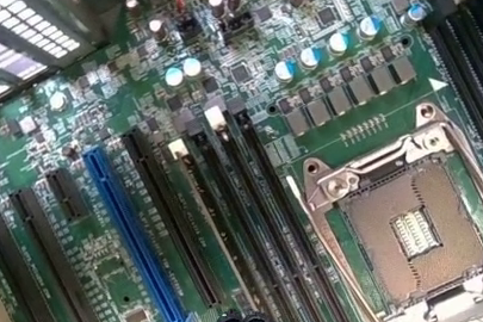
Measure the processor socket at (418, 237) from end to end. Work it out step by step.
Physical size ≈ 5.8 cm
Edge pixels: (387, 175), (444, 290)
Apparent size = √((444 − 387)² + (290 − 175)²) = 128 px
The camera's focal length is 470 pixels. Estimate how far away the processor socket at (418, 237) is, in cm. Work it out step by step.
Distance from the camera = focal length × physical size / apparent size = 470 × 5.8 / 128 = 21.3 cm
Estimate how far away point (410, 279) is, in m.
0.211
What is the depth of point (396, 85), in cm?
20.8
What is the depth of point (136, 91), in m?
0.220
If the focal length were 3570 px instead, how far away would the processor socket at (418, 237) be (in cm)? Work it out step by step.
Distance from the camera = focal length × physical size / apparent size = 3570 × 5.8 / 128 = 161.8 cm
